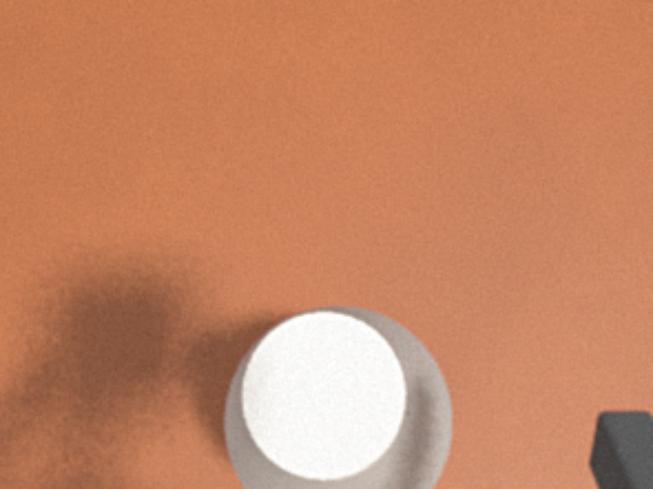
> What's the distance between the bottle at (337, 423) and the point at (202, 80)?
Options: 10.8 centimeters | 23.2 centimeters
23.2 centimeters
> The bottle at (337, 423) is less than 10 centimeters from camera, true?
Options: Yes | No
No
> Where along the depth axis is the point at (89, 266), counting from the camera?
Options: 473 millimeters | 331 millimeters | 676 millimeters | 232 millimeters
331 millimeters
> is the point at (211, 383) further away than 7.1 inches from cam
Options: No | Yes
Yes
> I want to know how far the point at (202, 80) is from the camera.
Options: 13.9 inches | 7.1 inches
13.9 inches
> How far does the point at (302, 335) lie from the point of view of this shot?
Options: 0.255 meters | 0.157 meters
0.157 meters
